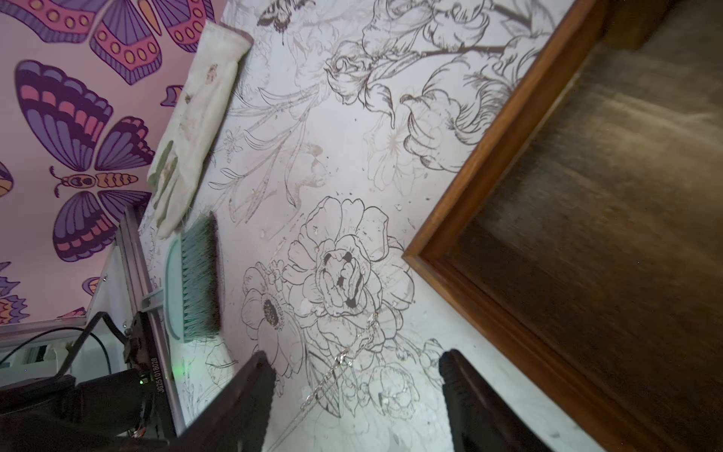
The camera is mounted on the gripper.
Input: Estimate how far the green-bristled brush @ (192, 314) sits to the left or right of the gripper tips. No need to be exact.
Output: 18 centimeters to the left to line up with the green-bristled brush @ (192, 314).
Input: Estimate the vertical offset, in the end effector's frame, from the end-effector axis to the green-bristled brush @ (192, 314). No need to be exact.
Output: The up/down offset of the green-bristled brush @ (192, 314) from the tool axis, in the gripper frame, is 12 centimeters down.
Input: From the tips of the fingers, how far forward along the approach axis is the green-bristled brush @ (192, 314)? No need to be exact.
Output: 14 centimeters or so.
